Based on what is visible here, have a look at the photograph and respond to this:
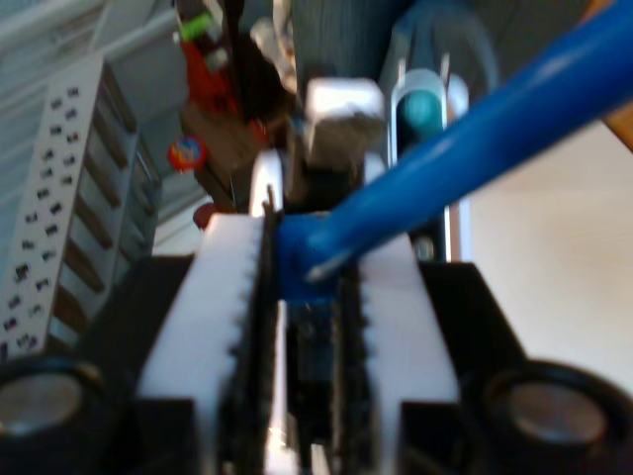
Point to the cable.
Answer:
[475,139]

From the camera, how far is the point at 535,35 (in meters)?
1.544
